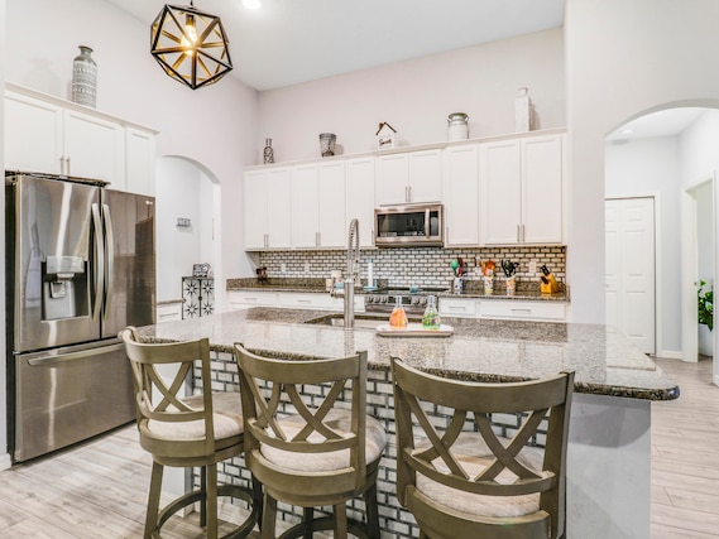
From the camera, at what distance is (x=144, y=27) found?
3.94 metres

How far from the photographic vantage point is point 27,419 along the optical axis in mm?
2662

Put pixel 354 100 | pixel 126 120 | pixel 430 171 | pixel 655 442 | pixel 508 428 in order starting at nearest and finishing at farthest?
pixel 508 428 → pixel 655 442 → pixel 126 120 → pixel 430 171 → pixel 354 100

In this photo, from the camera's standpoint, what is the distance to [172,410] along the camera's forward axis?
1820 millimetres

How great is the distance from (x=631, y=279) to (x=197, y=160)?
5.59m

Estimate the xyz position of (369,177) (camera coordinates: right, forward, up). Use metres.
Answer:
(0.11, 4.51, 1.00)

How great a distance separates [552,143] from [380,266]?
2.15 m

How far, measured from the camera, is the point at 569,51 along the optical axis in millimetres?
3281

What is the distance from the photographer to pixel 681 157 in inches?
202

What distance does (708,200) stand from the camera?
203 inches

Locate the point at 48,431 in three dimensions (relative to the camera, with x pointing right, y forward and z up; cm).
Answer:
(-200, 277, -104)

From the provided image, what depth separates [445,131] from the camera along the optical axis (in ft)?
14.7

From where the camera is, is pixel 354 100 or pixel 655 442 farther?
pixel 354 100

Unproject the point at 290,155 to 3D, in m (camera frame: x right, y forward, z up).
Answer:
(-0.88, 5.36, 1.45)

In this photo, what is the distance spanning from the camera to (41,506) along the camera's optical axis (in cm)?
223

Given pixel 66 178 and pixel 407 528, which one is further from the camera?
pixel 66 178

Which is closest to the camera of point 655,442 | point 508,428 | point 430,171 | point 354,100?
point 508,428

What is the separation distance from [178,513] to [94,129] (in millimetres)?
2741

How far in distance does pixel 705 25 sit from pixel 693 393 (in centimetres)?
313

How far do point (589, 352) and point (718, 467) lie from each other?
1.94 meters

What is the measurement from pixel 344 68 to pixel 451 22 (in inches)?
56.3

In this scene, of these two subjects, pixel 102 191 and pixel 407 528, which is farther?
pixel 102 191

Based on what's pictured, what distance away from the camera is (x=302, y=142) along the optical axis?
5286mm
